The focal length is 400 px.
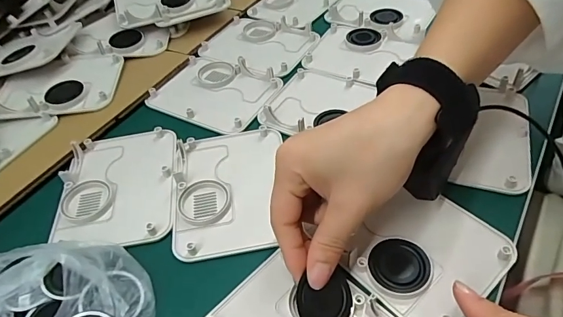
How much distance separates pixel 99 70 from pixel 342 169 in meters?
0.345

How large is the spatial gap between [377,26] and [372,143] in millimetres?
298

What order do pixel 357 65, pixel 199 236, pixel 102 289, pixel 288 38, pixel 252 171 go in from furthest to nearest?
1. pixel 288 38
2. pixel 357 65
3. pixel 252 171
4. pixel 199 236
5. pixel 102 289

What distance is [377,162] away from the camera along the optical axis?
8.87 inches

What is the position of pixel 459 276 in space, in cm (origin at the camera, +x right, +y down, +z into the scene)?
(11.9, 7.9, 26.6)

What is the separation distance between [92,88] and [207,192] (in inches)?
8.21

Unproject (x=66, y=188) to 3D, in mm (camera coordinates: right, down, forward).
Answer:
(-182, 25, 339)

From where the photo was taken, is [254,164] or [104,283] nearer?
[104,283]

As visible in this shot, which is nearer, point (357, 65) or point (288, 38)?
point (357, 65)

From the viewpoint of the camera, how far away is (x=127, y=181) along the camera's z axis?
349mm

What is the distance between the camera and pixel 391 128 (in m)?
0.226

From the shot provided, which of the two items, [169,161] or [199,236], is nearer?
[199,236]

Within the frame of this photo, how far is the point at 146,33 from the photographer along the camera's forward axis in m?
0.495

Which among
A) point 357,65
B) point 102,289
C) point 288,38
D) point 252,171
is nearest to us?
point 102,289

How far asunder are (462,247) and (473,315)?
7.1cm

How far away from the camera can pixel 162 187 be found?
342 millimetres

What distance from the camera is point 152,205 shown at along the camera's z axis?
0.328 meters

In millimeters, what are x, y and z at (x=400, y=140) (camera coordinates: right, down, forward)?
(67, -10, 225)

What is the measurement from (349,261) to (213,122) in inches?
7.58

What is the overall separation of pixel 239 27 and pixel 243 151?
8.60 inches

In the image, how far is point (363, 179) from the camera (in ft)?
0.747

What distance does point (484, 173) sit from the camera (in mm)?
318

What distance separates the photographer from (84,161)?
1.211 feet
